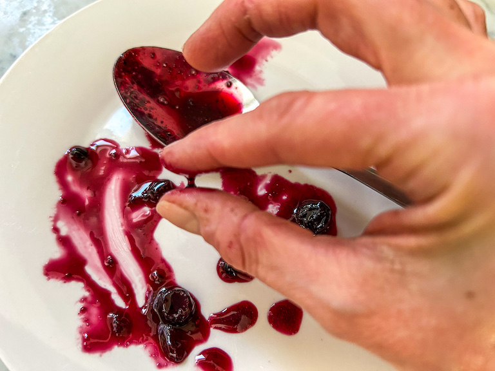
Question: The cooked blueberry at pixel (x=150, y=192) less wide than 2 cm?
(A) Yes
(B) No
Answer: (A)

